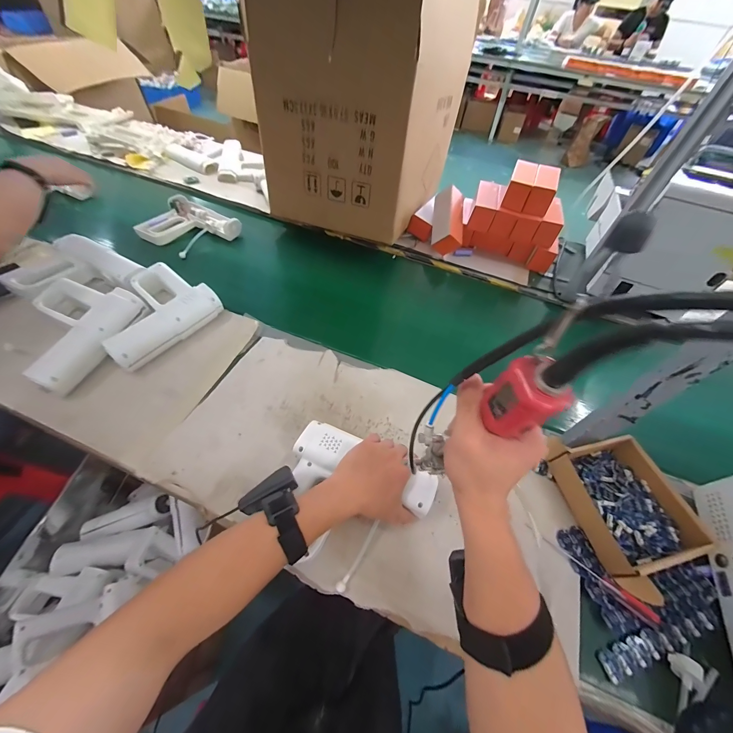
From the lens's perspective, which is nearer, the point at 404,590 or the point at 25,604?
the point at 404,590

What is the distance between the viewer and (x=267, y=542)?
1.067ft

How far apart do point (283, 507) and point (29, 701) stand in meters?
0.207

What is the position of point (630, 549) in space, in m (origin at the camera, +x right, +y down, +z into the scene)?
(0.359, 0.248, 0.423)

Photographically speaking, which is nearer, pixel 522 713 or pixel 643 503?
pixel 522 713

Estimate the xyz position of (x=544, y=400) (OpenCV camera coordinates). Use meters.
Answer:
(0.112, 0.021, 0.195)

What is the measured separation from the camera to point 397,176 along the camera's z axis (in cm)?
69.9

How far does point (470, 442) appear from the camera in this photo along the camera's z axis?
251 millimetres

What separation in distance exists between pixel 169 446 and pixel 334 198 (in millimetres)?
655

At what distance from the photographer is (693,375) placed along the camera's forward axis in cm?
35.6

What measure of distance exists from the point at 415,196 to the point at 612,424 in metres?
0.714

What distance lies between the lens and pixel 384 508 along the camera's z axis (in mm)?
404

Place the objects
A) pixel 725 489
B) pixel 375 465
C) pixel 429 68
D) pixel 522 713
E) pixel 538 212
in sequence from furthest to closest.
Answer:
pixel 538 212 > pixel 429 68 > pixel 725 489 > pixel 375 465 > pixel 522 713

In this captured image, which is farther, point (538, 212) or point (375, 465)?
point (538, 212)

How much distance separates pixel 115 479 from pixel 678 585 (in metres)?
1.277

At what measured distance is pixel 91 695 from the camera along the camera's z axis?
0.741ft

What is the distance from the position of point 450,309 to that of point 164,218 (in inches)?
32.94

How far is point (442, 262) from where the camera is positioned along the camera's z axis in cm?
86.0

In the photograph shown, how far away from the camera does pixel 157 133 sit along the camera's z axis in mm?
1196

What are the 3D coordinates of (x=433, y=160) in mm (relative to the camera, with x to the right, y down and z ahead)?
(194, -594, 897)

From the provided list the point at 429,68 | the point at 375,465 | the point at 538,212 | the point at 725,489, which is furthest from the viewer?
the point at 538,212

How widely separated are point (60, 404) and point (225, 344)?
0.276 m

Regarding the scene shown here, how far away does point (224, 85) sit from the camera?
5.256 feet
